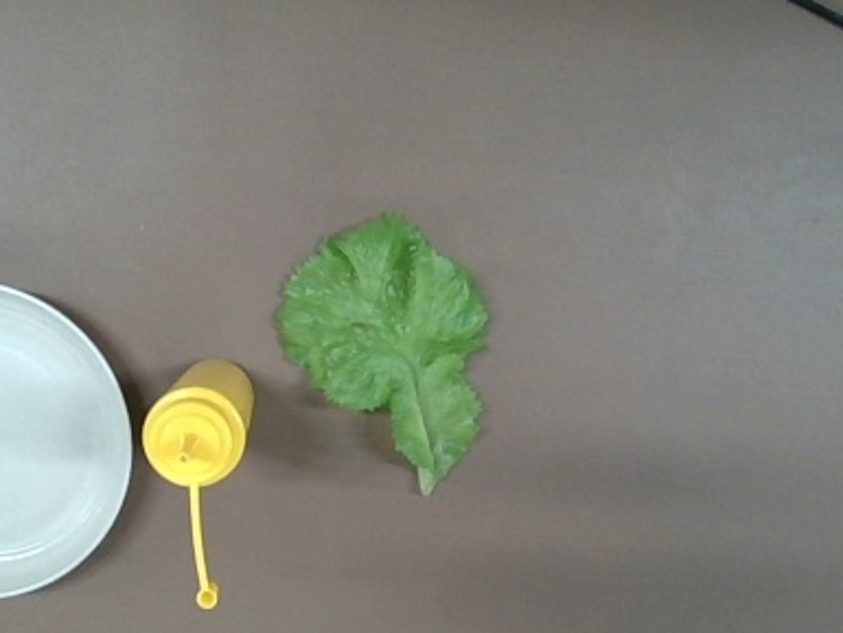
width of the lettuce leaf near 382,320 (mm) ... 144
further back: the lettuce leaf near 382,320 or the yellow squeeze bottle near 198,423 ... lettuce leaf
